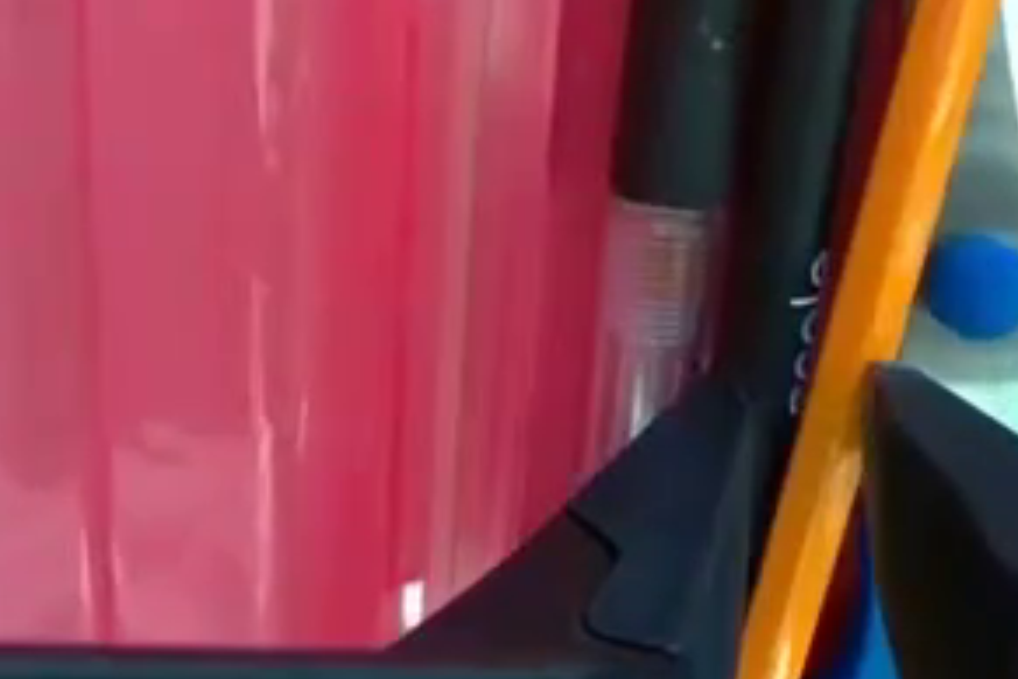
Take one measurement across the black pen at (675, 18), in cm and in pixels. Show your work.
Physical span ≈ 1.1 cm
Edge pixels: (630, 13), (744, 26)
Span in the image = √((744 - 630)² + (26 - 13)²) = 115 px
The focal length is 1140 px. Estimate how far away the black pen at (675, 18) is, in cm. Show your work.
Distance from the camera = focal length × physical span / span in the image = 1140 × 1.1 / 115 = 10.9 cm
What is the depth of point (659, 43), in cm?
10.5
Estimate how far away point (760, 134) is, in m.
0.108
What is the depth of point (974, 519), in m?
0.072
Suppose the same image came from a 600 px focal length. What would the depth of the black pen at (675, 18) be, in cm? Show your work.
Distance from the camera = focal length × physical span / span in the image = 600 × 1.1 / 115 = 5.7 cm
